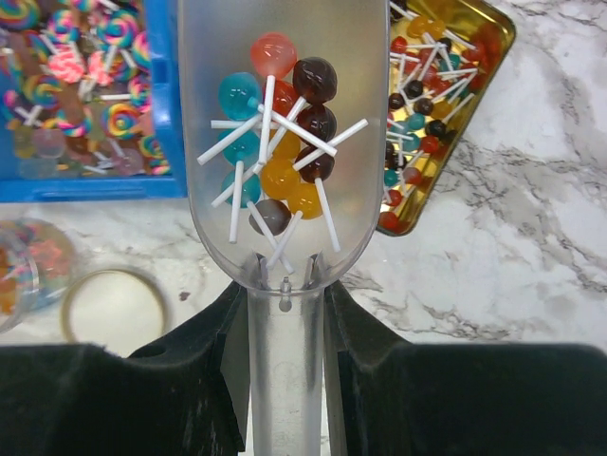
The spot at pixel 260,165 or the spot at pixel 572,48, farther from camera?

The spot at pixel 572,48.

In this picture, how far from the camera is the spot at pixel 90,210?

~30.7 cm.

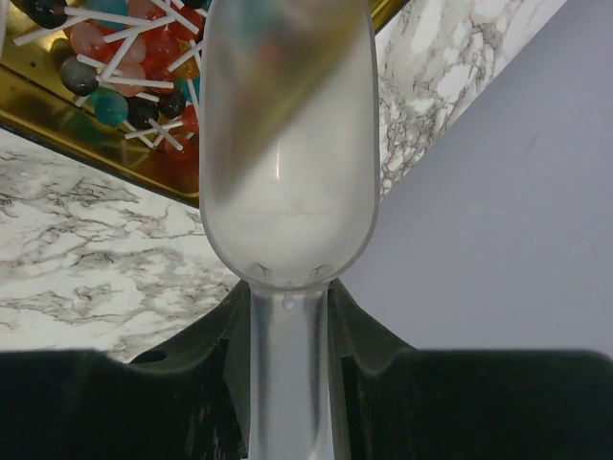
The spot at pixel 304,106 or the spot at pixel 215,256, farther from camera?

The spot at pixel 215,256.

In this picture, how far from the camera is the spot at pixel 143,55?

~15.5 cm.

